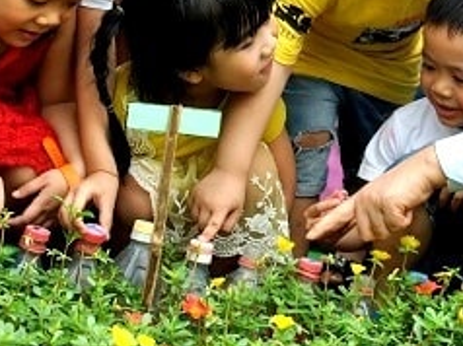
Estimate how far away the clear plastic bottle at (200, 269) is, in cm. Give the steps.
Opposite edges: (200, 237), (192, 293)
True size ≈ 9.9 cm
Size in the image = √((200 - 192)² + (293 - 237)²) = 57 px
Focal length ≈ 1720 px
Depth = focal length · true size / size in the image = 1720 · 9.9 / 57 = 298.7 cm
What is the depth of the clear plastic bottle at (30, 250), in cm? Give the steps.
Opposite edges: (31, 224), (21, 270)
True size ≈ 7.6 cm
Size in the image = √((31 - 21)² + (270 - 224)²) = 47 px
Depth = focal length · true size / size in the image = 1720 · 7.6 / 47 = 278.1 cm
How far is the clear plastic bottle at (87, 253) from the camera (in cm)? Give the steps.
Opposite edges: (97, 223), (76, 288)
True size ≈ 11.6 cm
Size in the image = √((97 - 76)² + (288 - 223)²) = 68 px
Depth = focal length · true size / size in the image = 1720 · 11.6 / 68 = 293.4 cm
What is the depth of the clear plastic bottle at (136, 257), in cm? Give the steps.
Opposite edges: (143, 219), (131, 285)
True size ≈ 11.7 cm
Size in the image = √((143 - 131)² + (285 - 219)²) = 67 px
Depth = focal length · true size / size in the image = 1720 · 11.7 / 67 = 300.4 cm
